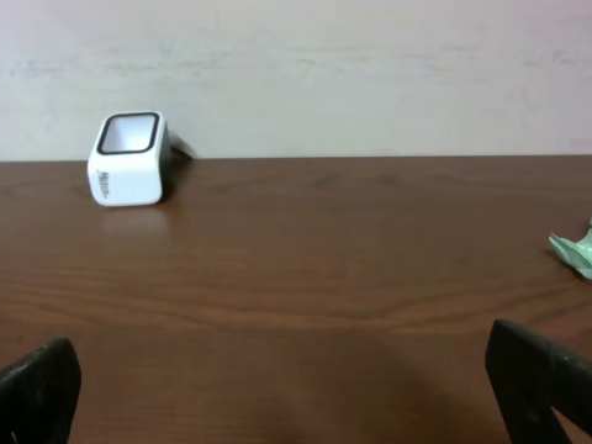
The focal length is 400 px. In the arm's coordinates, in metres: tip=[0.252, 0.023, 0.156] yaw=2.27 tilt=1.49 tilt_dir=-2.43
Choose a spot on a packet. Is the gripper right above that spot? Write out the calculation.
Packet: at (590, 254)
Spot straight below the gripper: below the picture
Offset right in the picture ≈ 0.262 m
Offset up in the picture ≈ 0.217 m
Picture right, in the arm's axes = (cos(yaw), sin(yaw)) = (cos(2.27), sin(2.27)) = (-0.644, 0.765)
Picture up, in the arm's axes = (-sin(yaw), cos(yaw)) = (-0.765, -0.644)
Move = offset right × picture right + offset up × picture up = 0.262 × (-0.644, 0.765) + 0.217 × (-0.765, -0.644) = (-0.335, 0.061) m
Target = tip + move = (0.252, 0.023) + (-0.335, 0.061) = (-0.083, 0.084) m
Length of the move = √((-0.335)² + 0.061²) = 0.341 m
Lined up (within 0.02 m)? 0.341 ≥ 0.02, so no
